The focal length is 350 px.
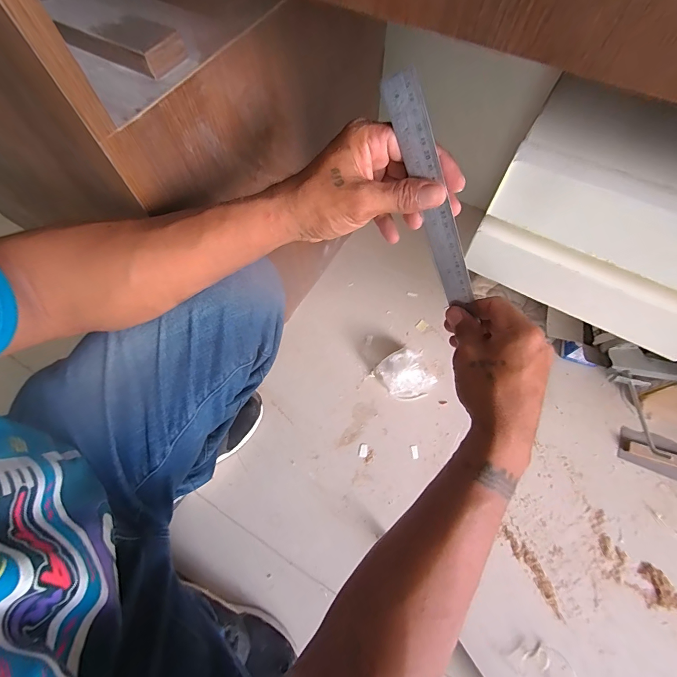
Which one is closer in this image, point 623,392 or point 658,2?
point 658,2

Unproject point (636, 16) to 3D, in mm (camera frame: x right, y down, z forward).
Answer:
(132, -142, 157)

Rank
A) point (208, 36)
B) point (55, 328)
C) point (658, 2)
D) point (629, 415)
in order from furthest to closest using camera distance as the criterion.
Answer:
point (629, 415) > point (208, 36) > point (55, 328) > point (658, 2)

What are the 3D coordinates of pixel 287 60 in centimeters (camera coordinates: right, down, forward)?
(-5.8, -31.4, 39.9)

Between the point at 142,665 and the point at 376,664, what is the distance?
205 mm

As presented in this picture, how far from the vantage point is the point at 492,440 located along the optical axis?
0.913 feet

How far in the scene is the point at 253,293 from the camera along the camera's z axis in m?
0.349

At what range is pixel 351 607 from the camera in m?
0.278

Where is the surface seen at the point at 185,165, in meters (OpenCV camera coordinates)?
(-0.151, -0.170, 0.349)

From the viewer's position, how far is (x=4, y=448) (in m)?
0.241

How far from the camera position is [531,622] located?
555 millimetres

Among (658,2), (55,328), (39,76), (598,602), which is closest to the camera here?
(658,2)

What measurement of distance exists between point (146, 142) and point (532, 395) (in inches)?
15.28

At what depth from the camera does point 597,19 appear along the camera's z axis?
0.163 m

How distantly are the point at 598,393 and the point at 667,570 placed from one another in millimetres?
300

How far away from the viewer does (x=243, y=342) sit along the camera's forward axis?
358 millimetres

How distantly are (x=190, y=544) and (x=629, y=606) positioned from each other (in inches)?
28.07

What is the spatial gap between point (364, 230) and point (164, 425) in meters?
0.663

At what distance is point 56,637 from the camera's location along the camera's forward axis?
0.242m

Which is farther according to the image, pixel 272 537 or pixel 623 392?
pixel 623 392

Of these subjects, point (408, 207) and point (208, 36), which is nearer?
point (408, 207)

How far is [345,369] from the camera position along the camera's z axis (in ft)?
2.388

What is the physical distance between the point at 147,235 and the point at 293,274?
42.4 centimetres
